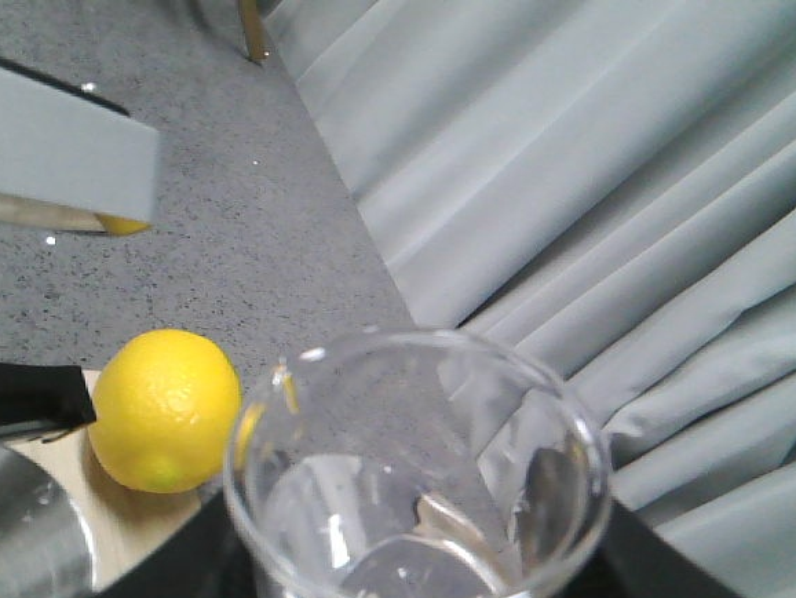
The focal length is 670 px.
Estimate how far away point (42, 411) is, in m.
0.188
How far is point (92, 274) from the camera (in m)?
0.405
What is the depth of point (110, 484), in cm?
31.1
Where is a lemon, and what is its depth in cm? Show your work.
Position in the image: (167, 396)
Endpoints: (138, 489), (187, 332)
Size in the image = √((187 - 138)² + (489 - 332)²) = 164 px
True size ≈ 7.4 cm
Distance from the camera = focal length · true size / size in the image = 670 · 7.4 / 164 = 30.2 cm
